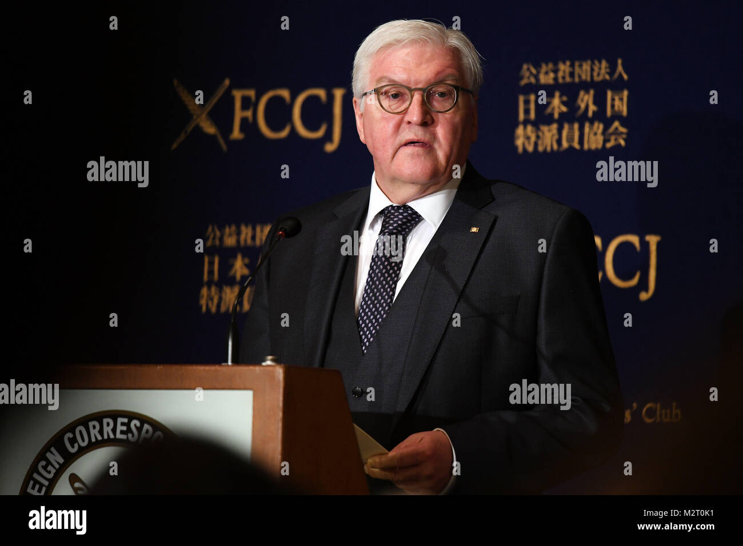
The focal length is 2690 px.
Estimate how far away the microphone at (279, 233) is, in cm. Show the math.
Edges: (297, 218), (227, 364)
Physical span across the view ≈ 19.5 cm
Apparent span = √((297 − 227)² + (364 − 218)²) = 162 px
Distance from the camera = focal length × physical span ÷ apparent span = 2690 × 19.5 ÷ 162 = 323.8 cm
